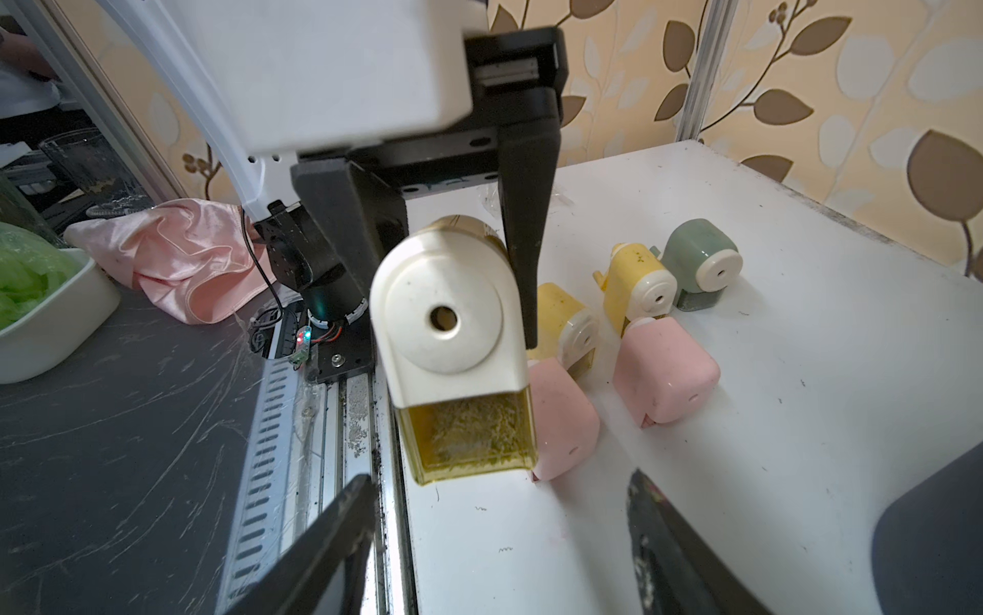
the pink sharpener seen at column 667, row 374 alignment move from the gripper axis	5.0 inches right; 3.0 inches down.
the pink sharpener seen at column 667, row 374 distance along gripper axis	6.0 inches.
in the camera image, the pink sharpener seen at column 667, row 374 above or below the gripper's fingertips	Above.
